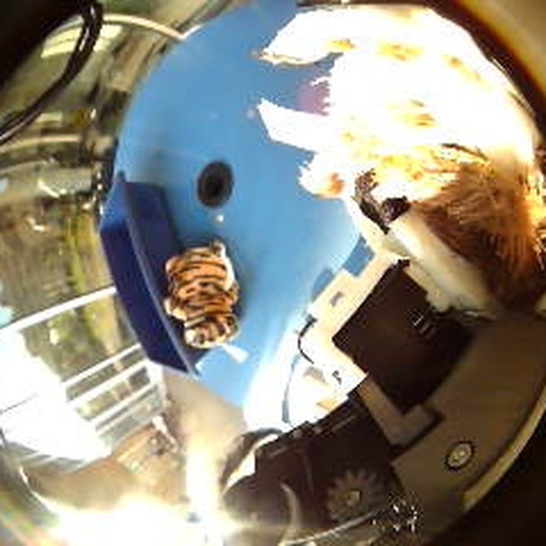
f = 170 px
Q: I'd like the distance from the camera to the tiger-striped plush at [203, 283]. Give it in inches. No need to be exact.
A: Estimated at 9 in.
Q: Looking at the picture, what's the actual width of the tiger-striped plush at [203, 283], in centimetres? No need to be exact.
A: Somewhere near 10 cm.
